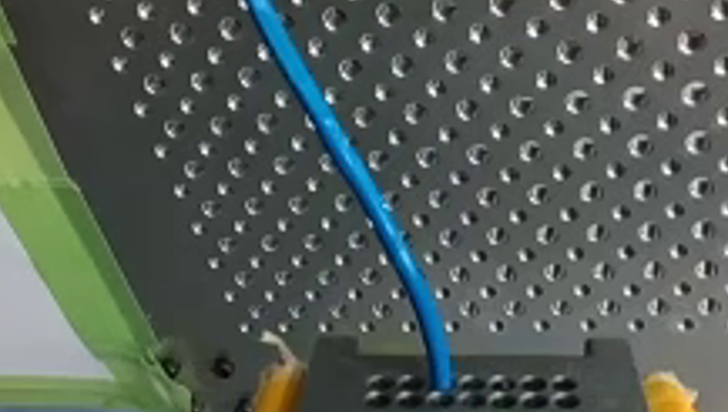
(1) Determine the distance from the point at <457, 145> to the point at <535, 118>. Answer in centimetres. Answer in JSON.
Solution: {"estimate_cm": 3.2}
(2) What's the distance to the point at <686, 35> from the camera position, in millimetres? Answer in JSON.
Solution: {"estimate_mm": 328}
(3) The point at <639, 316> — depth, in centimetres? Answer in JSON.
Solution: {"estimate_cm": 40.5}
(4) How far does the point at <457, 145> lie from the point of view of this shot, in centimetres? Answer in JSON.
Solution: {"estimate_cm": 37.6}
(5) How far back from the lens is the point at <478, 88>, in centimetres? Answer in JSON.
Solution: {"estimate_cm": 35.9}
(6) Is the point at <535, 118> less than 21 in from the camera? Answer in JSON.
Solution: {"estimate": true}
